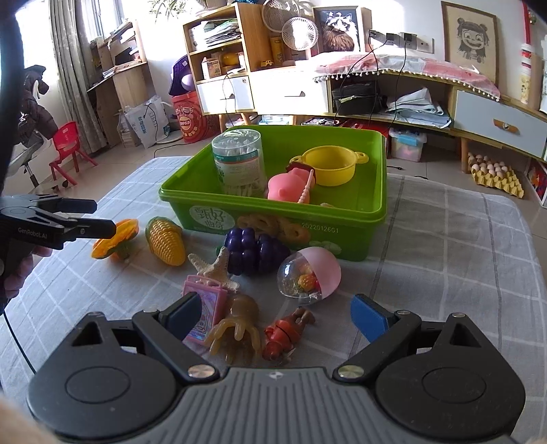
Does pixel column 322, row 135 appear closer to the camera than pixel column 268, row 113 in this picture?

Yes

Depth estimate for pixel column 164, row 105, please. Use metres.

1.70

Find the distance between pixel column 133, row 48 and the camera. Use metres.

1.55

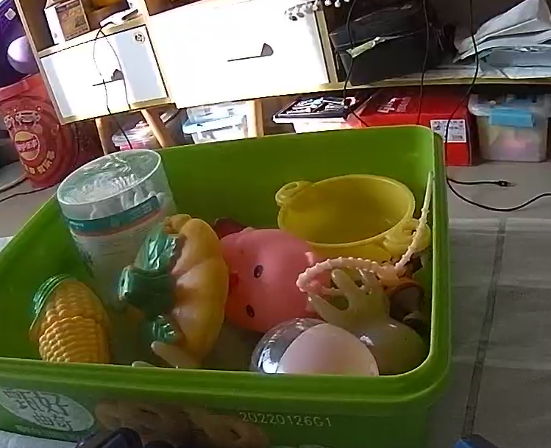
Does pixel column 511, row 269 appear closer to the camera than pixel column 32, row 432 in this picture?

No

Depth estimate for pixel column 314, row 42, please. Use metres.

1.09

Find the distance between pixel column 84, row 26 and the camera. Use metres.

1.34

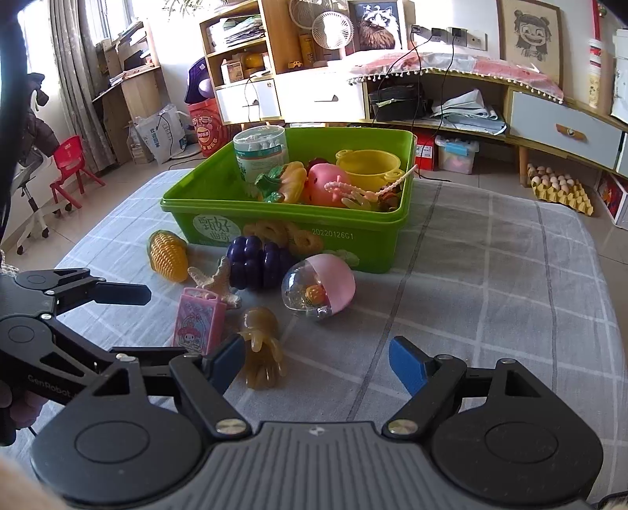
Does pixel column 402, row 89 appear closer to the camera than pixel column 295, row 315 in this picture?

No

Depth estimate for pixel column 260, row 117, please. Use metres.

1.24

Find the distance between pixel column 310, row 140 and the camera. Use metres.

0.39

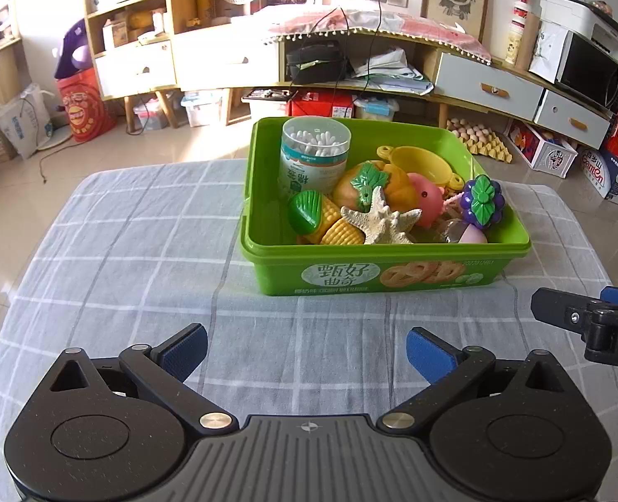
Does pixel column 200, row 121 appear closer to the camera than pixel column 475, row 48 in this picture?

No

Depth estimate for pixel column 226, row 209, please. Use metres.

0.33

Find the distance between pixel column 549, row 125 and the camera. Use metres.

0.95

